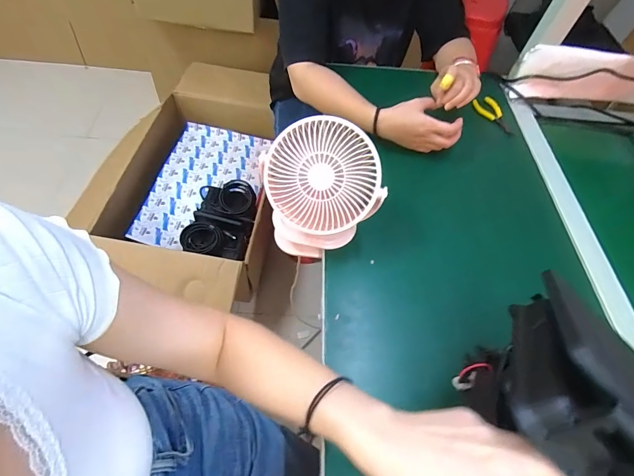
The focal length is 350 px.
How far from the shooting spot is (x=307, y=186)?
0.46 metres

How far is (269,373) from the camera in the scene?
35.0 cm

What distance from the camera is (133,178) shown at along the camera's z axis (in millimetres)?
1612

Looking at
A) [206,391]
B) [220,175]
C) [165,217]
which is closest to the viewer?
[206,391]

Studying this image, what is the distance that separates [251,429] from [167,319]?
0.907 ft

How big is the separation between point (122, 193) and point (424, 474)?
5.631 ft

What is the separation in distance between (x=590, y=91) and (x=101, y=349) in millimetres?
988

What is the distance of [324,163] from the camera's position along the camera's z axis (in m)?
0.45

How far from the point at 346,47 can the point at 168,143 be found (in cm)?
109.5

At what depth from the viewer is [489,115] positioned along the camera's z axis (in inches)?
28.22

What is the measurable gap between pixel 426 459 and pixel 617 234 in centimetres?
95.9

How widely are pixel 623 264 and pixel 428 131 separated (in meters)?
0.70

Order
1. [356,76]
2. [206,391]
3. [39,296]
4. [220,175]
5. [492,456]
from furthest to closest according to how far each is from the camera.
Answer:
[220,175] > [356,76] > [206,391] > [492,456] > [39,296]

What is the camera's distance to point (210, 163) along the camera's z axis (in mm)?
1316

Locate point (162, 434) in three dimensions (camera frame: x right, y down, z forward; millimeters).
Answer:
(-188, 238, 428)

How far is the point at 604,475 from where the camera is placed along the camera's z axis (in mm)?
225

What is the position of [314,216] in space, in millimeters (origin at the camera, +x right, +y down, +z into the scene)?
(-4, -30, 467)

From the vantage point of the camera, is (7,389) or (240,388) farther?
(240,388)

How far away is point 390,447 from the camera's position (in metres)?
0.27

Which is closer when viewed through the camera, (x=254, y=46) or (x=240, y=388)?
(x=240, y=388)

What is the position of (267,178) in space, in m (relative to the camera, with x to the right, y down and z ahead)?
(-0.067, -0.081, 0.471)

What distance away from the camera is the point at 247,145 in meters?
1.39

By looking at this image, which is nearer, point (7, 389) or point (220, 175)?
point (7, 389)
